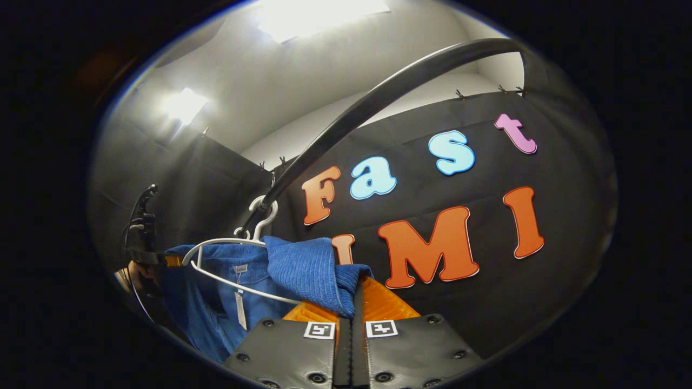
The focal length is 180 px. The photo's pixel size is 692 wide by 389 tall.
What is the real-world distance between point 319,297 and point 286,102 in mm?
2266

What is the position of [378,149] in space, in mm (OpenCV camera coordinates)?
(158, -276, 829)

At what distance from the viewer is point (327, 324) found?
0.210ft

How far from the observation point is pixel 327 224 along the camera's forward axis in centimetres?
81.1

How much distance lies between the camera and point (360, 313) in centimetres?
7.7

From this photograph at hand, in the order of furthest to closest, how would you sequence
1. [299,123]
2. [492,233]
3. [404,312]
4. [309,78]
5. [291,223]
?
1. [299,123]
2. [309,78]
3. [291,223]
4. [492,233]
5. [404,312]

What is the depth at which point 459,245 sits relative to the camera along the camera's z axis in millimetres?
496

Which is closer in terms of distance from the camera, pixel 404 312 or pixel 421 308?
pixel 404 312

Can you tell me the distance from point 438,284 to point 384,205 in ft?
1.40

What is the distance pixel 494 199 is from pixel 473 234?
172 millimetres

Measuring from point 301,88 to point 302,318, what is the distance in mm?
2182

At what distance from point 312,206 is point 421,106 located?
891 millimetres

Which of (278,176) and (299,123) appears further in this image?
(299,123)

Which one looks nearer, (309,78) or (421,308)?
(421,308)

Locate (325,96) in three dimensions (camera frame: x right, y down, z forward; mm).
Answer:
(-269, -1400, 1760)

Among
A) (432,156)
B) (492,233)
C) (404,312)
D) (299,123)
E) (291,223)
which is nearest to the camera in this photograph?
(404,312)

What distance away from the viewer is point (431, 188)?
62.1 cm

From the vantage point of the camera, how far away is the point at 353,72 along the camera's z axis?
4.742 ft

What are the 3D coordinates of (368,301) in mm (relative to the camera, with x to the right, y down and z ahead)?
(13, 74, 91)

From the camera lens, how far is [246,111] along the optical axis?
165.4 cm

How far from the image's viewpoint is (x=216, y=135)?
180.4 centimetres

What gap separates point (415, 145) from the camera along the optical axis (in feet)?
2.38

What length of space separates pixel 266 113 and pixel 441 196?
2200 mm
